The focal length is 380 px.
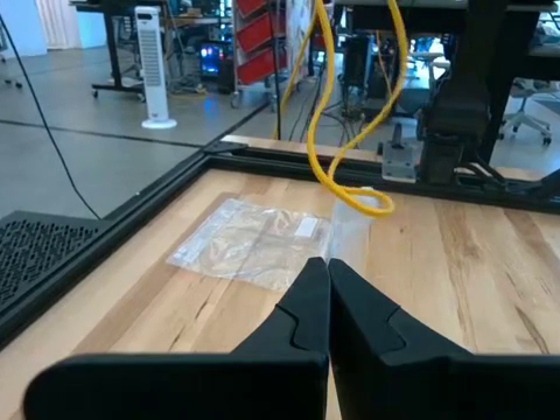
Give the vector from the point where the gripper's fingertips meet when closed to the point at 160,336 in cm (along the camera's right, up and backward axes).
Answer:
(-11.2, -8.5, -20.5)

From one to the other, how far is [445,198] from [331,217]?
0.612 feet

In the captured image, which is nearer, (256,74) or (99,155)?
(99,155)

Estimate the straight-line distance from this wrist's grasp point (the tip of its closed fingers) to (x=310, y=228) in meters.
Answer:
0.37

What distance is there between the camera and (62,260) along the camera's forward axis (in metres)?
0.38

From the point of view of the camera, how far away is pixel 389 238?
1.498ft

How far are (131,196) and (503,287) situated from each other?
2.03 metres

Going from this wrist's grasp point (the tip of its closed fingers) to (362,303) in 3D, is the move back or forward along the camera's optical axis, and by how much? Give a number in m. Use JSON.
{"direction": "back", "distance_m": 0.033}

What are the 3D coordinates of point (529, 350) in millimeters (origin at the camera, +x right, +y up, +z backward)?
(210, -119, -308)

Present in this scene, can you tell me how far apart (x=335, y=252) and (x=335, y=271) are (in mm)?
338

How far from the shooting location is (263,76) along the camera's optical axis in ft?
11.69

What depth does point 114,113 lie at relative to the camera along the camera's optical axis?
3567 mm

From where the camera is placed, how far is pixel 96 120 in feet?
10.92

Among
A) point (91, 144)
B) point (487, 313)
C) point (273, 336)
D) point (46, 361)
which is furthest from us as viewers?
point (91, 144)

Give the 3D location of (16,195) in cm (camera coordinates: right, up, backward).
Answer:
(-144.2, 7.9, -210.5)

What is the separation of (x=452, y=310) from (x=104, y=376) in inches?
14.56

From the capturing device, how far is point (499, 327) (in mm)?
330

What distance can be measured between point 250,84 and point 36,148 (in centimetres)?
183.8

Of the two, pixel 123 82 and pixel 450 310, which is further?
pixel 123 82

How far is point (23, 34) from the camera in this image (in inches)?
178.13

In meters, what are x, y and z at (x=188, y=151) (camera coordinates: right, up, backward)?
(-0.662, 0.426, -2.769)

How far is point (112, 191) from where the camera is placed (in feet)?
7.09

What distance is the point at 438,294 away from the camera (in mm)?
369

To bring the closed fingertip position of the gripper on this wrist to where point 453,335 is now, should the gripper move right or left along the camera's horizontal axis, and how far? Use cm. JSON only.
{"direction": "right", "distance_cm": 13.7}

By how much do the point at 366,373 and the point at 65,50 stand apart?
20.569 feet

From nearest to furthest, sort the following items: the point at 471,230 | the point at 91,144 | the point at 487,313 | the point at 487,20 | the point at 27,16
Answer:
the point at 487,313 < the point at 487,20 < the point at 471,230 < the point at 91,144 < the point at 27,16

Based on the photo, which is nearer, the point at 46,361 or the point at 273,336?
the point at 273,336
